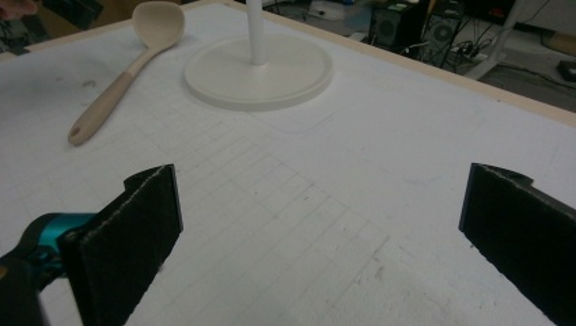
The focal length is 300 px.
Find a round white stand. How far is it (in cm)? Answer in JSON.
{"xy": [234, 84], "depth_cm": 37.6}
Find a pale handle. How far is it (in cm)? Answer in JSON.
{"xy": [93, 118], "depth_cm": 32.0}
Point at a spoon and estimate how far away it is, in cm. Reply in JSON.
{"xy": [156, 15], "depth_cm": 48.6}
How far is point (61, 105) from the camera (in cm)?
36.5
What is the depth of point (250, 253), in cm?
21.8
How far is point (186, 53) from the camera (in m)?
0.468
